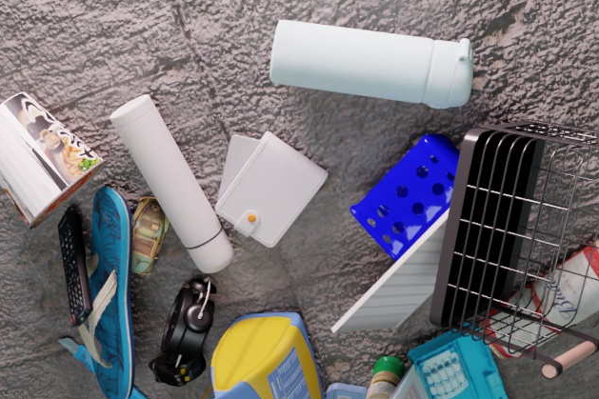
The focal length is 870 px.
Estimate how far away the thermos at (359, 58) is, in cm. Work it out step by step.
Opposite edges: (270, 55), (473, 76)
Physical span parallel to the image plane ≈ 21.2 cm
Span in pixels = sqrt((473 - 270)^2 + (76 - 55)^2) = 204 px
Distance from the camera = focal length * physical span / span in pixels = 870 * 21.2 / 204 = 90.4 cm
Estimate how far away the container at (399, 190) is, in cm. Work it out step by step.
Opposite edges: (370, 235), (457, 148)
Physical span parallel to the image plane ≈ 13.5 cm
Span in pixels = sqrt((457 - 370)^2 + (235 - 148)^2) = 123 px
Distance from the camera = focal length * physical span / span in pixels = 870 * 13.5 / 123 = 95.5 cm
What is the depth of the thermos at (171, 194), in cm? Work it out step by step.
Opposite edges: (127, 101), (221, 270)
Physical span parallel to the image plane ≈ 23.0 cm
Span in pixels = sqrt((221 - 127)^2 + (270 - 101)^2) = 193 px
Distance from the camera = focal length * physical span / span in pixels = 870 * 23.0 / 193 = 103.7 cm
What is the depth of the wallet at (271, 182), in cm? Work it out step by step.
Opposite edges: (230, 138), (313, 196)
Physical span parallel to the image plane ≈ 11.8 cm
Span in pixels = sqrt((313 - 230)^2 + (196 - 138)^2) = 101 px
Distance from the camera = focal length * physical span / span in pixels = 870 * 11.8 / 101 = 101.6 cm
